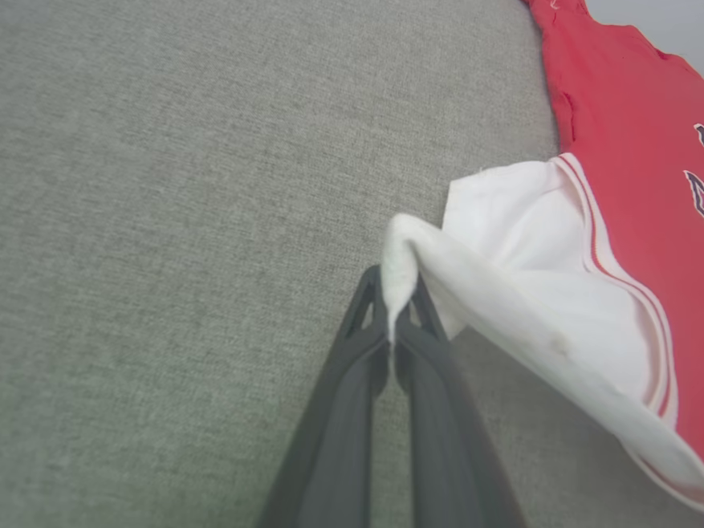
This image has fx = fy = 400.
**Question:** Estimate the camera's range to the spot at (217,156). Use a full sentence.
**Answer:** The camera sees the spot at (217,156) at a depth of 15.5 centimeters.

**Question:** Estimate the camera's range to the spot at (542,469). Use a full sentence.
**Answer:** The camera sees the spot at (542,469) at a depth of 13.1 centimeters.

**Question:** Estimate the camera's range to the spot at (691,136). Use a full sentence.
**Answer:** The camera sees the spot at (691,136) at a depth of 25.3 centimeters.

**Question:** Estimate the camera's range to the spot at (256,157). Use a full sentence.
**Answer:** The camera sees the spot at (256,157) at a depth of 15.8 centimeters.

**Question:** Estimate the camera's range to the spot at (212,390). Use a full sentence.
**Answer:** The camera sees the spot at (212,390) at a depth of 12.4 centimeters.

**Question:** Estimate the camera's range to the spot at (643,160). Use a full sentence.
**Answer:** The camera sees the spot at (643,160) at a depth of 21.7 centimeters.

